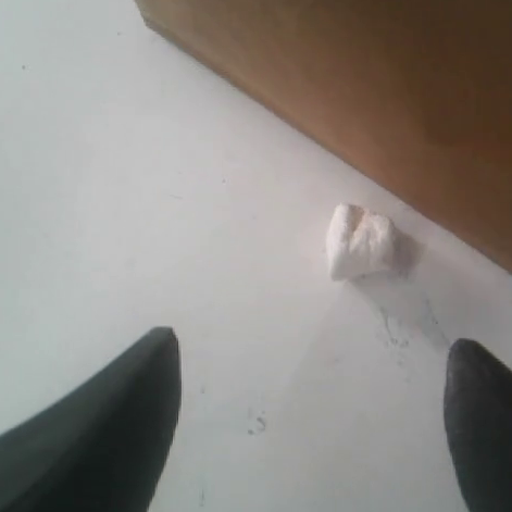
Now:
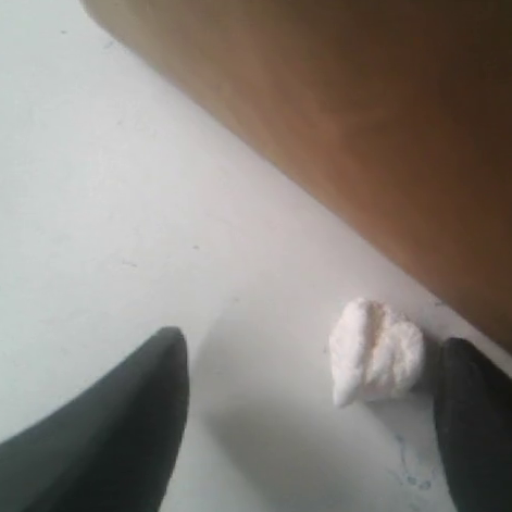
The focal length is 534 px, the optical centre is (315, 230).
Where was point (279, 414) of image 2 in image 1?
[290, 297]
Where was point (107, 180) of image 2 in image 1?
[154, 137]
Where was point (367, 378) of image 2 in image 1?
[351, 248]
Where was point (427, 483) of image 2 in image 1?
[406, 342]
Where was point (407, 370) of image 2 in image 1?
[379, 242]
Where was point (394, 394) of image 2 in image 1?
[372, 263]
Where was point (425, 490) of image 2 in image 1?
[405, 348]
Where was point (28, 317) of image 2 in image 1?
[100, 239]
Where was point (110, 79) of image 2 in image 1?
[154, 64]
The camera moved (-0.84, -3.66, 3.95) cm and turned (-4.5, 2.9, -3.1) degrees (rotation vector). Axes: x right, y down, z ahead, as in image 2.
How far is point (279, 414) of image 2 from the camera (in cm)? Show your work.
Match in image 1: (290, 297)
Lens distortion: small
With the camera's turn undone = (290, 297) rotated by (4.5, -2.9, 3.1) degrees = (261, 253)
Disparity in y = 253 - 414 = -161 px
Pixels from centre = 253 - 230 = 23 px
Depth = (focal length * move down - pixels from centre * move ahead) / disparity = (534 * (-3.66) - 23 * 3.95) / (-161) = (-1954.44 - 90.85) / (-161) = -2045.29 / (-161) = 12.7 cm
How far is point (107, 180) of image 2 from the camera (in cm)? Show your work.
Match in image 1: (154, 137)
Lens distortion: small
With the camera's turn undone = (154, 137) rotated by (4.5, -2.9, 3.1) degrees = (127, 81)
Disparity in y = 81 - 180 = -99 px
Pixels from centre = 81 - 230 = -149 px
Depth = (focal length * move down - pixels from centre * move ahead) / disparity = (534 * (-3.66) - (-149) * 3.95) / (-99) = (-1954.44 - (-588.55)) / (-99) = -1365.89 / (-99) = 13.8 cm
